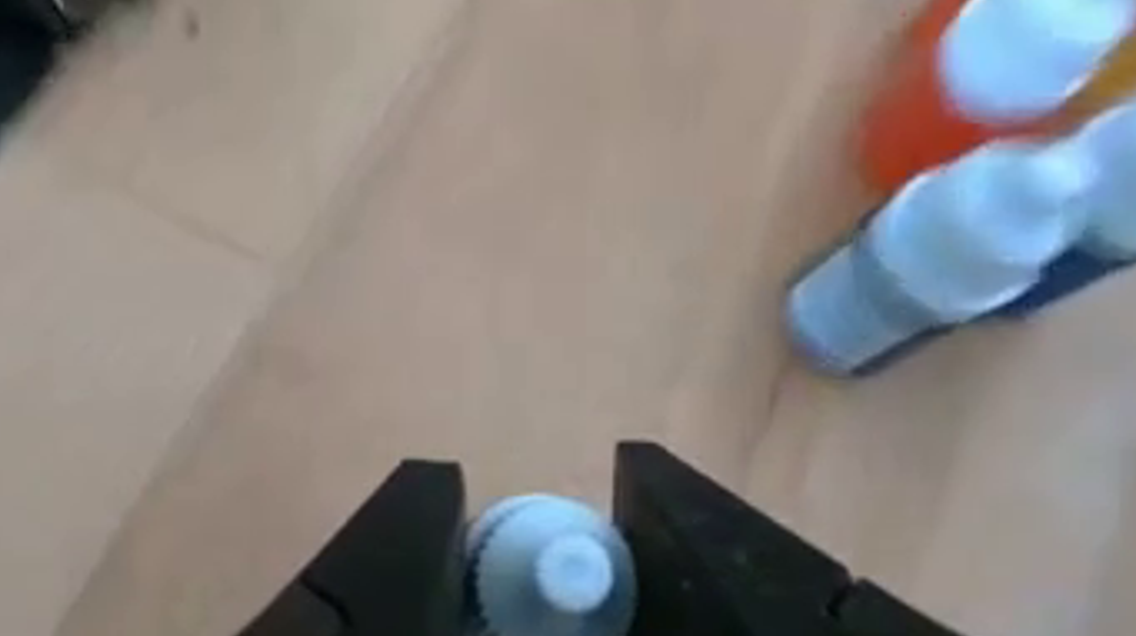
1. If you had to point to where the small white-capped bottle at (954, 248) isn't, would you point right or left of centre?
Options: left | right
left
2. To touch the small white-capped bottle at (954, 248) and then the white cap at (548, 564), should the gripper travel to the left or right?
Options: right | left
left
